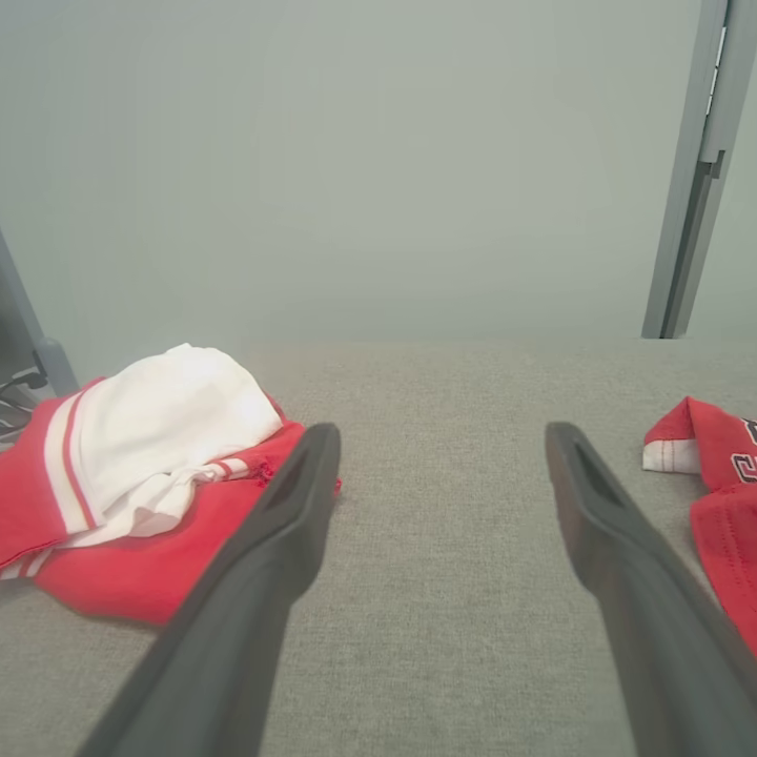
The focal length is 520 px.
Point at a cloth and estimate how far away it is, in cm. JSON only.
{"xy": [155, 443], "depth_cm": 29.7}
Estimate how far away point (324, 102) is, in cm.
64.2
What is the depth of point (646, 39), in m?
0.59
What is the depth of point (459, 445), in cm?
33.5
